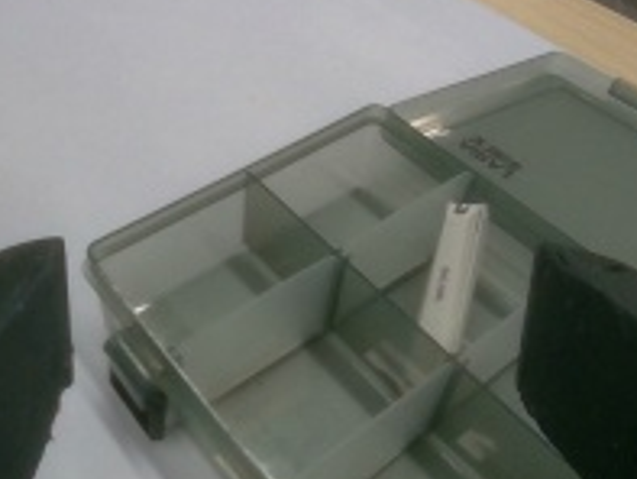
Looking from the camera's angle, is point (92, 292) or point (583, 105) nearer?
point (92, 292)

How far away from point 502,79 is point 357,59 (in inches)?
2.95

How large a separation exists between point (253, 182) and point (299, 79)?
0.425 ft

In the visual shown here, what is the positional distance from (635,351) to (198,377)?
152 millimetres

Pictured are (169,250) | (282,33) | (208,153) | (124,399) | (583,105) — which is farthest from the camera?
(282,33)

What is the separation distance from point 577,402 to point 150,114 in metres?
0.273

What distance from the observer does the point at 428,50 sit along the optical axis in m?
0.382

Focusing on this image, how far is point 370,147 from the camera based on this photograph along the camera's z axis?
11.32 inches

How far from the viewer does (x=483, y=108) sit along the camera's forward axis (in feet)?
1.068

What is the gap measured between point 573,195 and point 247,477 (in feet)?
0.646

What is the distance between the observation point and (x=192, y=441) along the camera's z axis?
0.213 meters

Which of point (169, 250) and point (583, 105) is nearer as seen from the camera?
point (169, 250)

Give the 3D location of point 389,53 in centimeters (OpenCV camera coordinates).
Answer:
(3.6, -9.8, 37.7)

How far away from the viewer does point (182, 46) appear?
1.193 ft

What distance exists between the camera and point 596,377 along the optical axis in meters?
0.085

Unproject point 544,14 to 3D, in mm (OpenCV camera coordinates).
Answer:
(140, -141, 459)

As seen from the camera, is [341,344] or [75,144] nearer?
[341,344]

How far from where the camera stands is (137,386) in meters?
0.198

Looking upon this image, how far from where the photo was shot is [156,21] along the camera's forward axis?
0.379 metres

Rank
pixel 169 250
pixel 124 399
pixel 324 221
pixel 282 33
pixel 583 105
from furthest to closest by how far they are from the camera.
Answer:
pixel 282 33 → pixel 583 105 → pixel 324 221 → pixel 169 250 → pixel 124 399

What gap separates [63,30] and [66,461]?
246 mm

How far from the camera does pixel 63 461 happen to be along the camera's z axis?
20.8cm

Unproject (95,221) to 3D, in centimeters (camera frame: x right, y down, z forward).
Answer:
(-9.0, -0.7, 27.6)
